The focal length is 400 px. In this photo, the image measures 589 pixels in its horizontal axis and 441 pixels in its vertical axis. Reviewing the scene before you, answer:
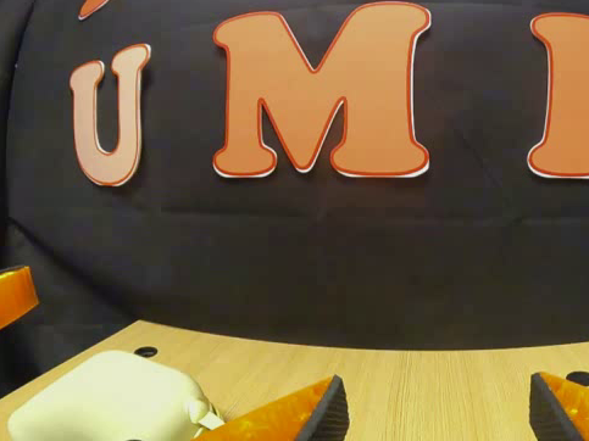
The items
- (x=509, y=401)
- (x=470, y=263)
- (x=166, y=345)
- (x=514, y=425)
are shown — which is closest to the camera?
(x=514, y=425)

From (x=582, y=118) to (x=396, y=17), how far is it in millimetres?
348

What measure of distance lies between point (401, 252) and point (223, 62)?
18.92 inches

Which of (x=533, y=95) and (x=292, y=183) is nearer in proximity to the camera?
(x=533, y=95)

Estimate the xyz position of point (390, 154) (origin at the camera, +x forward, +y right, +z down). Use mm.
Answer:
(580, 145, -116)

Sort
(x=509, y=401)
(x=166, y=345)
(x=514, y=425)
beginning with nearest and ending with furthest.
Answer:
(x=514, y=425) → (x=509, y=401) → (x=166, y=345)

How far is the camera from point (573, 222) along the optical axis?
520 millimetres

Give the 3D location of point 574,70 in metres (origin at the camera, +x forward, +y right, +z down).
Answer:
(0.451, 0.414, -0.274)

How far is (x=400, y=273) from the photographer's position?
0.642 meters

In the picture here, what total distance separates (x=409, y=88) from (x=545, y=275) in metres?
0.427

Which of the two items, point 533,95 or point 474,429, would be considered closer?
point 474,429

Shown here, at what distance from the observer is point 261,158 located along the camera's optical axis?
0.650 metres

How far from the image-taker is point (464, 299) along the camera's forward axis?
24.50 inches

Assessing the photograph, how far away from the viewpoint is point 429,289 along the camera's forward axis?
25.01 inches

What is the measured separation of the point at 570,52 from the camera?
0.445 meters

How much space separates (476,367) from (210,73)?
742 millimetres

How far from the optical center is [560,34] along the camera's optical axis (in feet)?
1.450

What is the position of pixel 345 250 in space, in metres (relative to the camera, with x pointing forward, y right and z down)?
(0.660, 0.086, 0.057)

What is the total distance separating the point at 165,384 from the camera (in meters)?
0.413

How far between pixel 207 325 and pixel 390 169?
0.540 m

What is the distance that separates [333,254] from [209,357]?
354 millimetres

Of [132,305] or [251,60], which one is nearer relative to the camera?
[251,60]

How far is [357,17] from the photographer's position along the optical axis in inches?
21.05
